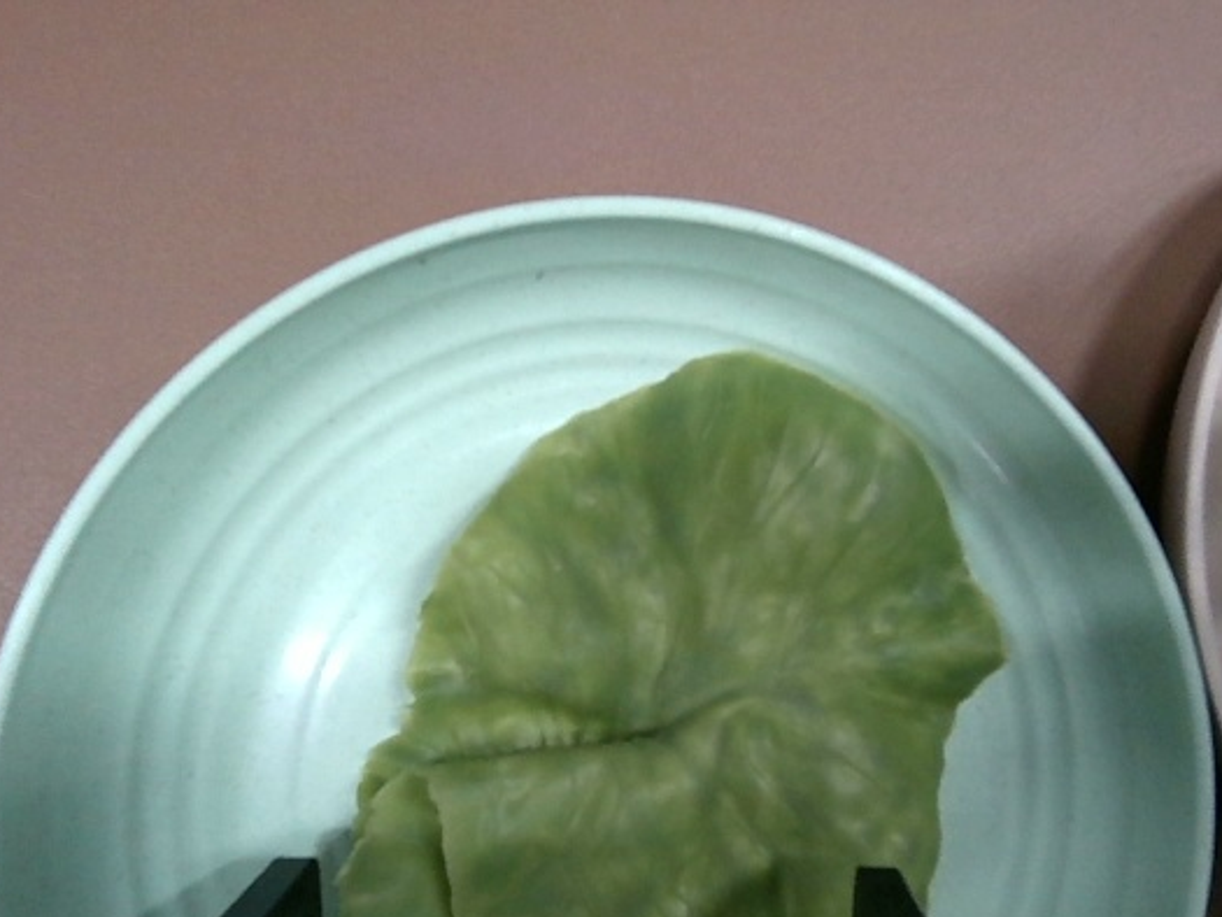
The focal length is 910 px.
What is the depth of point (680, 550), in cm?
15.8
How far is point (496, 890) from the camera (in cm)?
14.7
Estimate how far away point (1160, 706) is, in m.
0.164
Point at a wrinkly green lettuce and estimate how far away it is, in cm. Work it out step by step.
Pixel: (708, 634)
Opposite edges: (411, 684), (938, 856)
Size in the image = √((938 − 411)² + (856 − 684)²) = 554 px
Actual size ≈ 9.9 cm
Distance = focal length × actual size / size in the image = 910 × 9.9 / 554 = 16.3 cm
